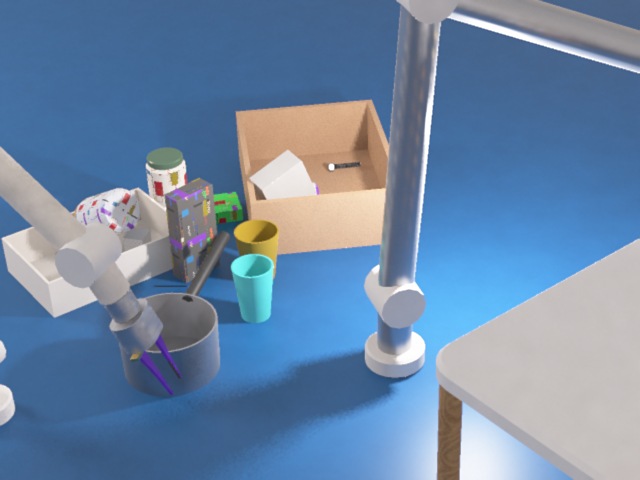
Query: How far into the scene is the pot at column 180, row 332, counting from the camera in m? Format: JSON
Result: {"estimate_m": 2.18}
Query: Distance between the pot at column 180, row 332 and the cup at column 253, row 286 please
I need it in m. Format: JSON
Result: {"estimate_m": 0.16}
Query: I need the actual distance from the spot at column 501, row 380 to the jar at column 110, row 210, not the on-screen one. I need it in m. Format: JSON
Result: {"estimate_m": 1.15}
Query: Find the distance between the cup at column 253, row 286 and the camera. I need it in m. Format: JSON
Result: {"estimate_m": 2.16}
